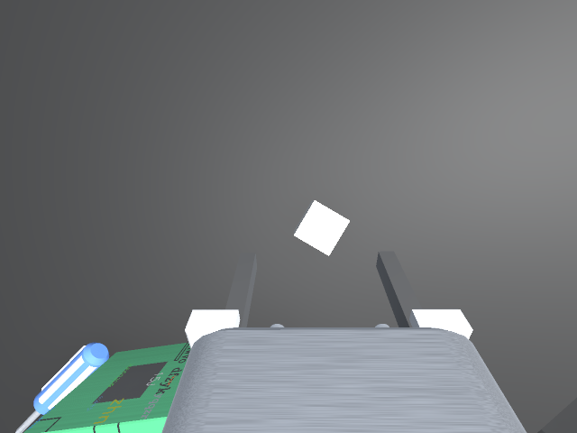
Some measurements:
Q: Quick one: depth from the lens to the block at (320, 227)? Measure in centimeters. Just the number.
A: 18.1
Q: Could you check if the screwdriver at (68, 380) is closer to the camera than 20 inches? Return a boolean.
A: True
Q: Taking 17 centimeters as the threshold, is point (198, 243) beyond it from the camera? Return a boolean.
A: True
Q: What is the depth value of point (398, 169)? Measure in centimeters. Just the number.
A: 20.3
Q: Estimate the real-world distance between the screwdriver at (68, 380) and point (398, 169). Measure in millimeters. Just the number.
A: 277
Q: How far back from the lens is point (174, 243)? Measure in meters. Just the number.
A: 0.211
